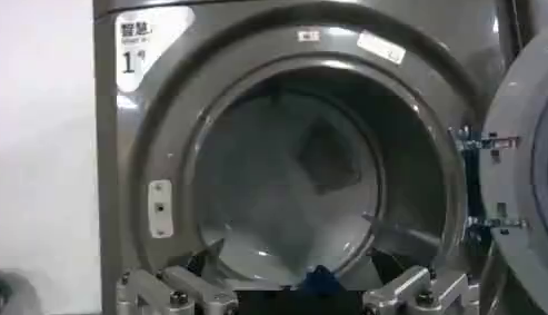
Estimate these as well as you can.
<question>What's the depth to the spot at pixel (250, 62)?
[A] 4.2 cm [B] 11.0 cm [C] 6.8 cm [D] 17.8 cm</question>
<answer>D</answer>
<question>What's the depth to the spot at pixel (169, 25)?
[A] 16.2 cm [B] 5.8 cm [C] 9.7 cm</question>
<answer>A</answer>
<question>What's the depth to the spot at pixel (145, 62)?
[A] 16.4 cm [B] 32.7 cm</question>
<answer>A</answer>
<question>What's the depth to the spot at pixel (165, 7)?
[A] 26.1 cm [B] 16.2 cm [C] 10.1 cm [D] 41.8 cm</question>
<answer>B</answer>
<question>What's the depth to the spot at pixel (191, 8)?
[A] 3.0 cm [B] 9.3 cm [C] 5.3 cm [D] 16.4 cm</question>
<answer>D</answer>
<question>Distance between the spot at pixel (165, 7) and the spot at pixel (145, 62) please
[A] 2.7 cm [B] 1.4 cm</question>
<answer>A</answer>
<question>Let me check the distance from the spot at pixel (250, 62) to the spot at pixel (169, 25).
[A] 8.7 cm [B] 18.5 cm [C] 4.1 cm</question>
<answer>C</answer>
